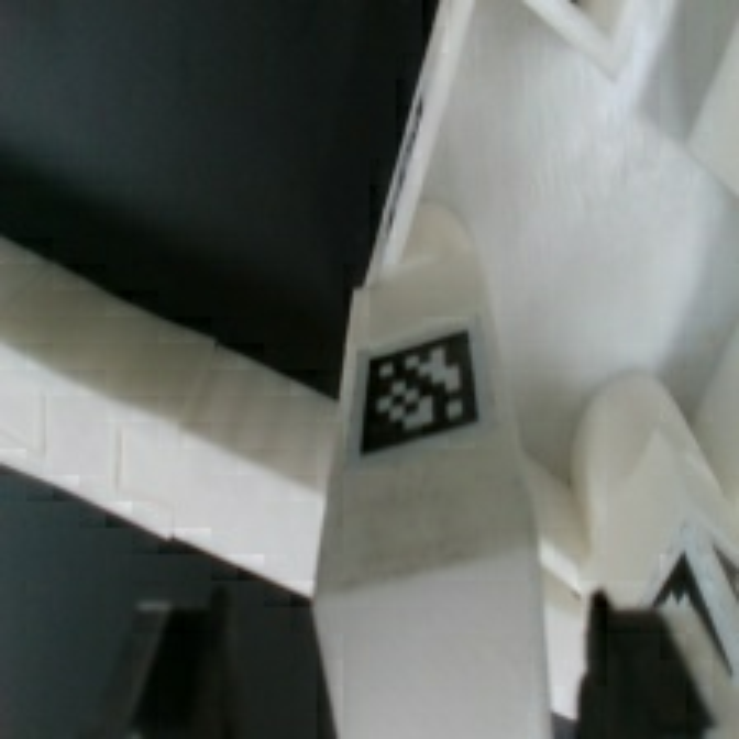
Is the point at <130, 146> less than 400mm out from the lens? yes
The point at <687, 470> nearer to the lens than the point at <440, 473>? no
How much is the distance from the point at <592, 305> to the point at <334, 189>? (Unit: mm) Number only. 76
